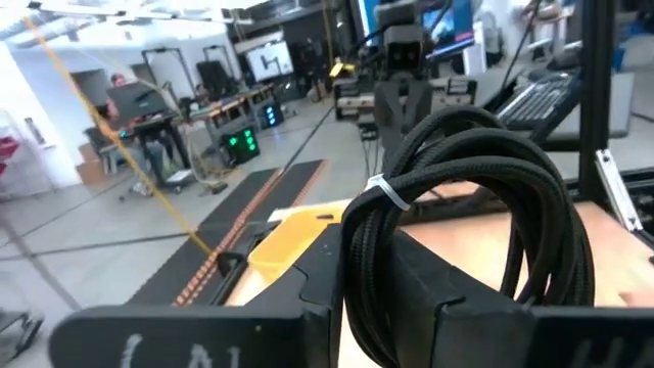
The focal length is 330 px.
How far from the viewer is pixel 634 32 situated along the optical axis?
13.579ft

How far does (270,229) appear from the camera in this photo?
0.844 metres

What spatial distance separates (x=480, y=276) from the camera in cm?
53.1

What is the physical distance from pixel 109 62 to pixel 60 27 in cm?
71.7

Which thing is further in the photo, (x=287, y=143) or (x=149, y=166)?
(x=287, y=143)

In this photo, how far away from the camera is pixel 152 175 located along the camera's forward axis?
4.269 metres

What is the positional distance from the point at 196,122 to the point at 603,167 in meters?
4.602

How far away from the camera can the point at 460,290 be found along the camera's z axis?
0.063 m

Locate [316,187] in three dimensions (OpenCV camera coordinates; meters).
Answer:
(-0.129, 0.006, 3.231)

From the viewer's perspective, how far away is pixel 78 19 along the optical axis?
4.555 m

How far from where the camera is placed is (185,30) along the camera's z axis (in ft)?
17.025

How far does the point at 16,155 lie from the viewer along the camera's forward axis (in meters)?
4.848

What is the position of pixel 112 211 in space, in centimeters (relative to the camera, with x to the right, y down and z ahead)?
(-277.3, 30.9, 420.1)

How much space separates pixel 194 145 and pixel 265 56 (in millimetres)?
2066

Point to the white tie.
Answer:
[389,192]

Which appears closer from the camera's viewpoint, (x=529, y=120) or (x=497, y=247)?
(x=497, y=247)

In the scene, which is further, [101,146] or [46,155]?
[46,155]

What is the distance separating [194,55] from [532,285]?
5962mm
